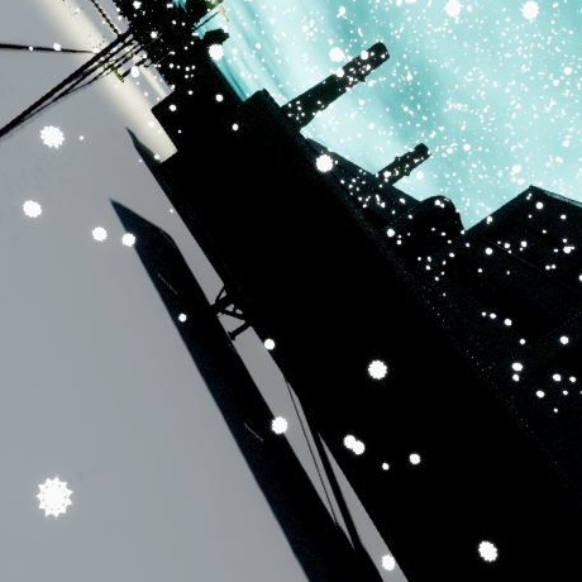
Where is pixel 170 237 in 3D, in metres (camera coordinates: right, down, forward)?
(-3.43, -1.55, 11.27)

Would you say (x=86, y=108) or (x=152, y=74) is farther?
(x=152, y=74)

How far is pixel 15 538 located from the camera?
3.00 m

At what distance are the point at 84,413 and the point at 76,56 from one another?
15.3 meters

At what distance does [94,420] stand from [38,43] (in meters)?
10.8

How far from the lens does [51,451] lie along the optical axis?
3696 mm

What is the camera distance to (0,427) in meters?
3.38

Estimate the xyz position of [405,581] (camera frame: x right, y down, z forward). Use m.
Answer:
(2.74, 6.95, 10.27)

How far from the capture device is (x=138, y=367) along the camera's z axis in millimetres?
5791

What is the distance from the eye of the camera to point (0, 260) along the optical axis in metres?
4.55

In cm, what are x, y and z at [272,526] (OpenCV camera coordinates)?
(-30, 365, 655)

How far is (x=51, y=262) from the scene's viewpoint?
17.7ft

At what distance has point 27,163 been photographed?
20.3 ft

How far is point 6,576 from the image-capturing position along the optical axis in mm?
2819

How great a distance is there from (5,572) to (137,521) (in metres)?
1.41

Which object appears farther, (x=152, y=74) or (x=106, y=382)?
(x=152, y=74)

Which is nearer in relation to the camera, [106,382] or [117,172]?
[106,382]

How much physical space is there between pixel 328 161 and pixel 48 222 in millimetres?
4727

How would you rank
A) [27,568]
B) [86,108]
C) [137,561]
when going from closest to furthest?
1. [27,568]
2. [137,561]
3. [86,108]

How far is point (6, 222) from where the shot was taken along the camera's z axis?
16.2 ft

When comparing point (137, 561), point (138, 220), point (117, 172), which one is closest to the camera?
point (137, 561)

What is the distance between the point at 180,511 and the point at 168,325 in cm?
354

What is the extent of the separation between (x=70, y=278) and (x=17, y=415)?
8.02 feet
